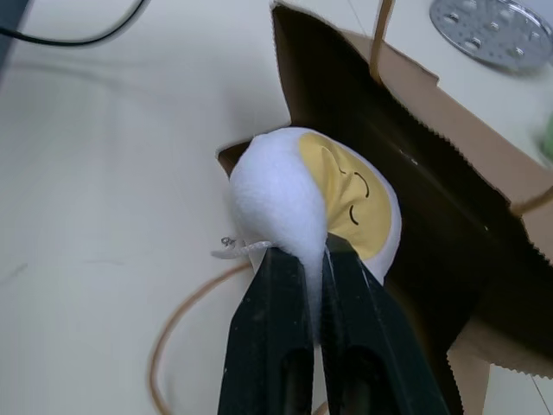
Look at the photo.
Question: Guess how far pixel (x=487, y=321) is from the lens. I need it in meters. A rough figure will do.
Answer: 0.16m

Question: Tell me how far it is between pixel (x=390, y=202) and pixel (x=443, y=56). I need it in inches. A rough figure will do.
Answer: 16in

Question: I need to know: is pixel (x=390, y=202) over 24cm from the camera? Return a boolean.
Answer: false

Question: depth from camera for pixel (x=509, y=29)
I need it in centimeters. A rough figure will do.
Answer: 51cm

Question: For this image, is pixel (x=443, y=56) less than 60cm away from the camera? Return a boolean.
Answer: true

